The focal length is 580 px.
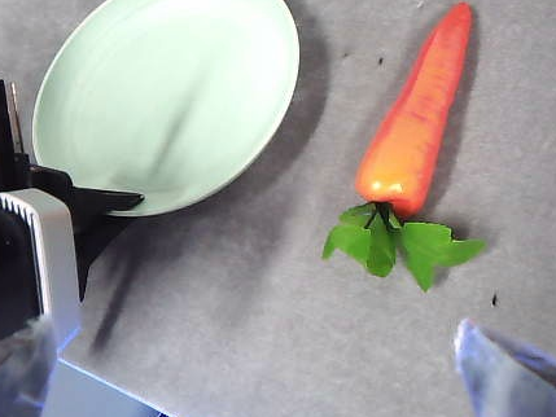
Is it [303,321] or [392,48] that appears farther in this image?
[392,48]

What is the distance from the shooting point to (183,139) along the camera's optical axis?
41.1 cm

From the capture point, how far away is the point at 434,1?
15.01 inches

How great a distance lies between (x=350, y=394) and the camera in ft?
1.063

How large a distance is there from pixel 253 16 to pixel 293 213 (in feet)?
0.497

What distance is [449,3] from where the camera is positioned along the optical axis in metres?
0.377

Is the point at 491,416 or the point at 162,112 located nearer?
the point at 491,416

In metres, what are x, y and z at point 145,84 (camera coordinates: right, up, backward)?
(-0.099, 0.093, -0.438)

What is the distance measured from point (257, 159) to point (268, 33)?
93 mm

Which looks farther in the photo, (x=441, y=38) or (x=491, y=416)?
(x=441, y=38)

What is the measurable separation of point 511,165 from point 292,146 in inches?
5.20

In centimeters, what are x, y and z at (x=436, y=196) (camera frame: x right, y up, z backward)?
(9.2, 0.7, -34.2)

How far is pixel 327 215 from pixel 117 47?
0.227 meters

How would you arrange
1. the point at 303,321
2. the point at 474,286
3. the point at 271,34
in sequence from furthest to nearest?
the point at 271,34 > the point at 303,321 > the point at 474,286

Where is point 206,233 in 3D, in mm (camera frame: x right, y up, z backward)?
(-47, -17, -384)

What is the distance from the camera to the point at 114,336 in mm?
382

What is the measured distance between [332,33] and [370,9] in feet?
0.093

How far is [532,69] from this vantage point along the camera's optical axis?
1.137ft

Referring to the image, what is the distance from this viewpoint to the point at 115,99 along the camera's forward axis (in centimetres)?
44.4

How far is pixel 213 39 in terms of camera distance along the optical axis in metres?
0.429

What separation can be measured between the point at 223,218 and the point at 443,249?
147 mm

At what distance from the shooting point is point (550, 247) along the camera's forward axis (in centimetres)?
31.4

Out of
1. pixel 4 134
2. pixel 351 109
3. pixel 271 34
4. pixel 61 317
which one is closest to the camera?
pixel 61 317
